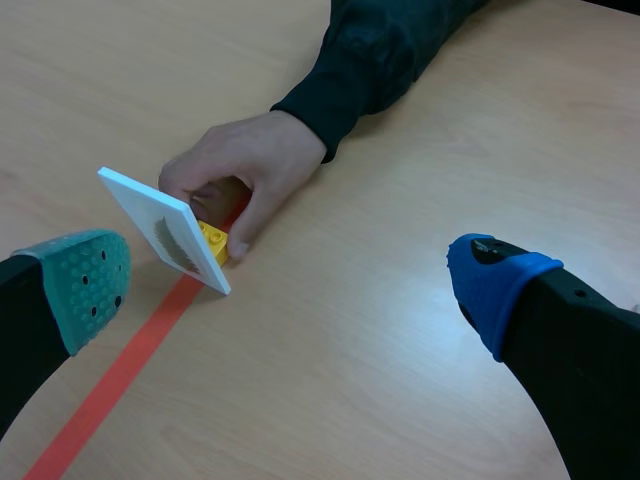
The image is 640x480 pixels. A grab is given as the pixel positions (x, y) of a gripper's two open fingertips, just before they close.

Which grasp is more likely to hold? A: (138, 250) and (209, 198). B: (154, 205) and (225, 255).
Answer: A

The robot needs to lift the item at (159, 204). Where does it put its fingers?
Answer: [[135, 247], [189, 190]]

